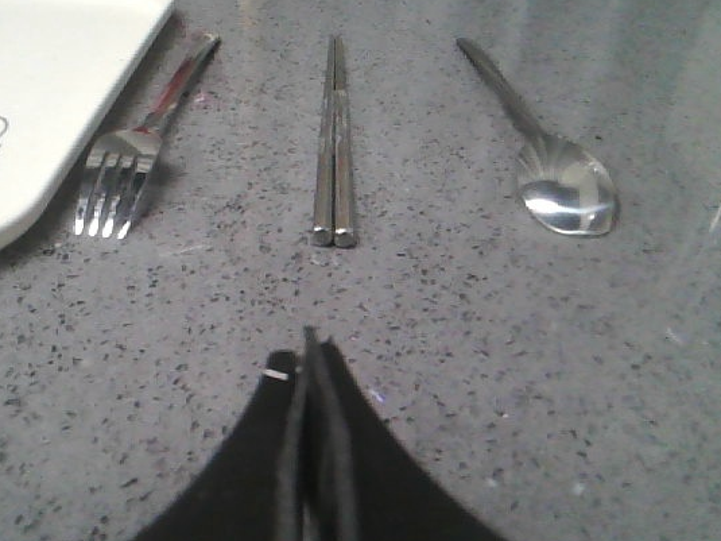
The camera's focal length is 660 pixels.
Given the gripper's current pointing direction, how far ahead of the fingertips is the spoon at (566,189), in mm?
About 147 mm.
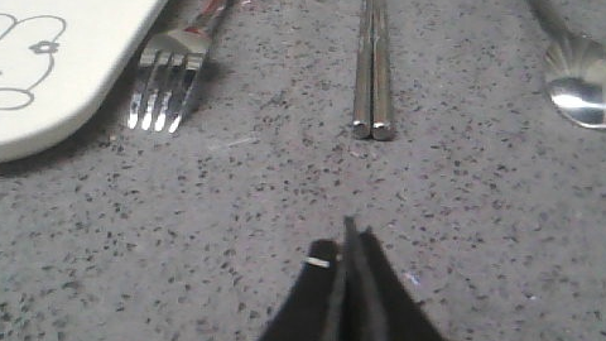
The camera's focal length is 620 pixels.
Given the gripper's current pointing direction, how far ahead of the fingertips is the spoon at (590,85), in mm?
About 147 mm.
